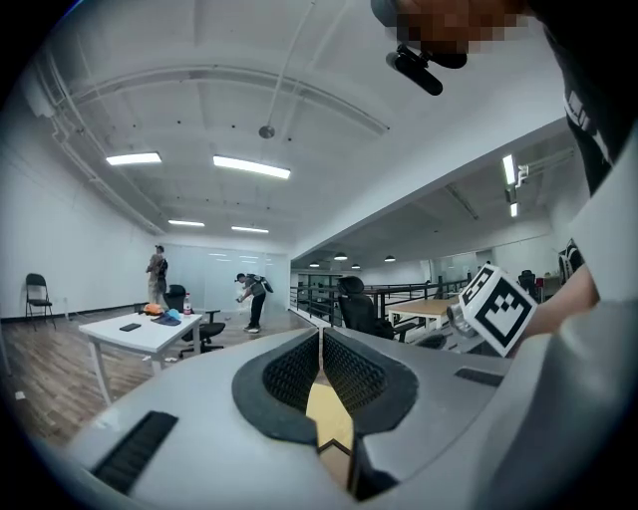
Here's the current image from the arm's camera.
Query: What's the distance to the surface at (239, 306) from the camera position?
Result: ~504cm
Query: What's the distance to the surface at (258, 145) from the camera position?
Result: ~248cm
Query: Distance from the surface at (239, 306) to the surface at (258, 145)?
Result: ~515cm
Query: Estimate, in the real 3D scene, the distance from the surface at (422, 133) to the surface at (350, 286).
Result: ~210cm
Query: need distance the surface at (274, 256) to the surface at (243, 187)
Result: ~302cm
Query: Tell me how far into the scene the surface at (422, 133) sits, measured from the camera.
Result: ~141cm
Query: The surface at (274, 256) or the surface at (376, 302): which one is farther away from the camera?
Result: the surface at (274, 256)
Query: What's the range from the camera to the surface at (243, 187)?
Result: ~381cm
